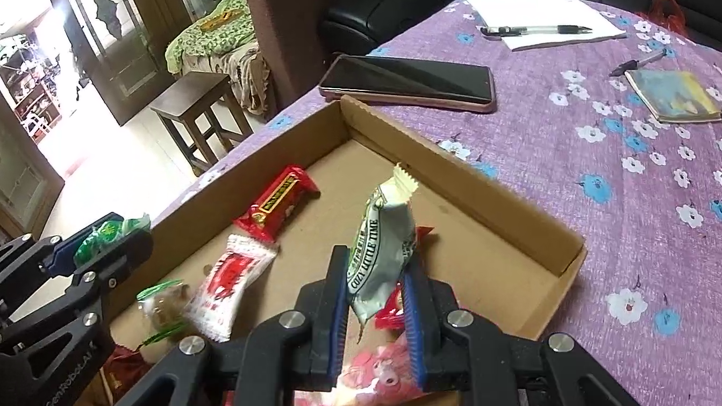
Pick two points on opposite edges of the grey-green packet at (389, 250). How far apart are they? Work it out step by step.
True span ≈ 1.7 cm
Edge pixels: (355, 239), (410, 258)
Span in the image = √((410 - 355)² + (258 - 239)²) = 58 px
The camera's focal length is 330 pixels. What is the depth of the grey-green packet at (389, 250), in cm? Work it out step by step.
Depth = focal length · true span / span in the image = 330 · 1.7 / 58 = 9.7 cm
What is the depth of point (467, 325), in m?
0.07
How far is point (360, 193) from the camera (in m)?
0.23
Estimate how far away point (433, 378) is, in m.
0.06
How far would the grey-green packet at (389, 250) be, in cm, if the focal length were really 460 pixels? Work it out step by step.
Depth = focal length · true span / span in the image = 460 · 1.7 / 58 = 13.5 cm
